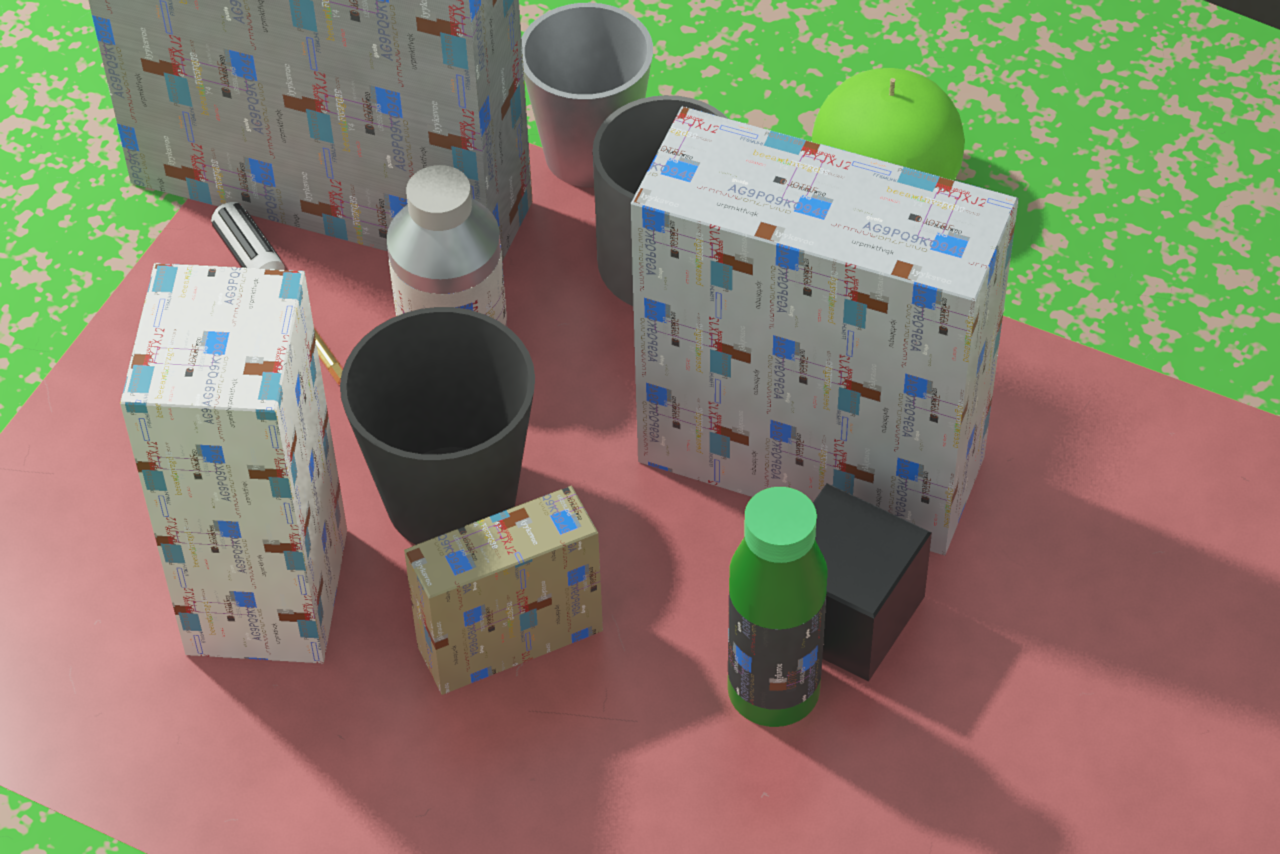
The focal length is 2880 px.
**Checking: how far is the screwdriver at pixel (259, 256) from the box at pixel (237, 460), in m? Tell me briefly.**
Somewhere around 0.27 m.

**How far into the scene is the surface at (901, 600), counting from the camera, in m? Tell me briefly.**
Roughly 1.30 m from the viewpoint.

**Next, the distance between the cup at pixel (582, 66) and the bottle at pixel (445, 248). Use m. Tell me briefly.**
My estimate is 0.19 m.

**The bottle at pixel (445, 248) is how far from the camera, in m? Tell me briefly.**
Estimated at 1.36 m.

